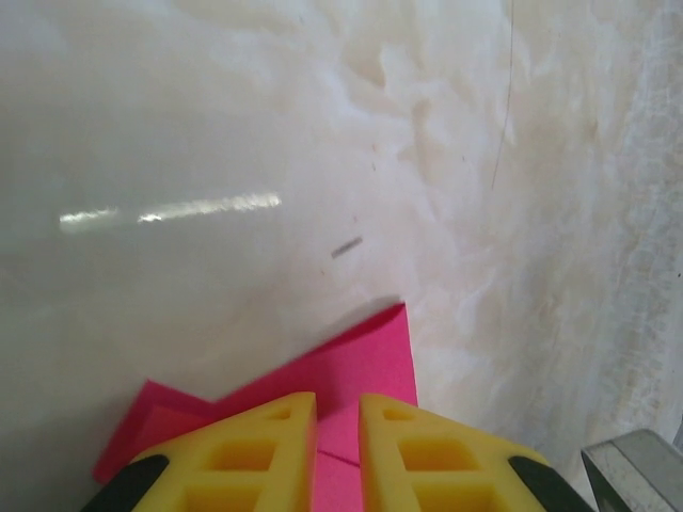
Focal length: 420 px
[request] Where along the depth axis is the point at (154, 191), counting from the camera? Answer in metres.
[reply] Estimated at 0.068 metres.
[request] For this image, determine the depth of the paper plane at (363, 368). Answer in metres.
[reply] About 0.107 metres.
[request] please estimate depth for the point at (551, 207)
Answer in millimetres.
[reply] 174 millimetres or so.
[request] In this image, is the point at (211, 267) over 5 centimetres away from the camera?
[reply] Yes
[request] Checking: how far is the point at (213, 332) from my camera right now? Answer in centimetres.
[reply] Somewhere near 7.8 centimetres.
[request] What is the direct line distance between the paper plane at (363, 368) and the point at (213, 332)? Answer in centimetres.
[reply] Roughly 4.4 centimetres.
